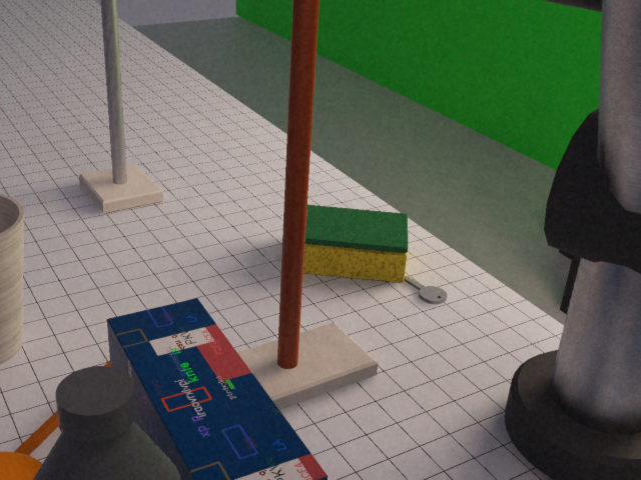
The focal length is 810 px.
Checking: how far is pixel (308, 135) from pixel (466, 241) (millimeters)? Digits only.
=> 2341
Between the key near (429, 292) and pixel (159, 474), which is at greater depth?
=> key near (429, 292)
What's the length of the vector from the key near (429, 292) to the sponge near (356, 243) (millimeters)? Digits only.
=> 79
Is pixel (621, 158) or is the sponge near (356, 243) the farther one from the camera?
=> sponge near (356, 243)
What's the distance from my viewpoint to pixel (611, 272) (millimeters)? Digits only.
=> 490
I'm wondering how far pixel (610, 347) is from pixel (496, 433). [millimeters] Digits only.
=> 115
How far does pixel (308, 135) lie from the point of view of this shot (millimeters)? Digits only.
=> 517
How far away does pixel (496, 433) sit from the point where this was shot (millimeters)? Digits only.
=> 578
